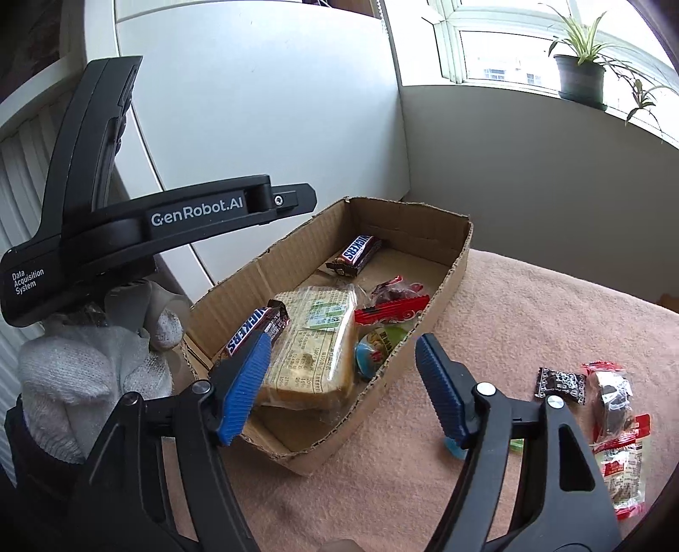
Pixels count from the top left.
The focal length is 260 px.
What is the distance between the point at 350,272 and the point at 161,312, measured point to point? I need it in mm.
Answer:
That's roughly 198 mm.
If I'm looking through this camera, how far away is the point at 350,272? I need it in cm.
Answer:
Roughly 27 cm.
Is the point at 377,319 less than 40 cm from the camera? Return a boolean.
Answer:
true
